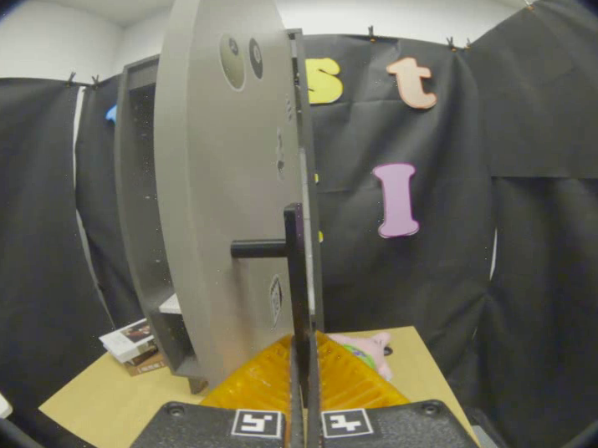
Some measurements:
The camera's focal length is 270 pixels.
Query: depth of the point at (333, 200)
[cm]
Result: Its depth is about 106.4 centimetres.
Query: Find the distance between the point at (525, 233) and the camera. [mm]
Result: Somewhere near 814 millimetres.
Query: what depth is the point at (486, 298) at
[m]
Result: The camera is 1.042 metres from the point at (486, 298).
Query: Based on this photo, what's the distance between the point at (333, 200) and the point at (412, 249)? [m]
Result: Straight line: 0.401 metres.
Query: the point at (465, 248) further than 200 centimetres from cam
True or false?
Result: False
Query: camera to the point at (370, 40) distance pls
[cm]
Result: Looks like 95.3 centimetres.
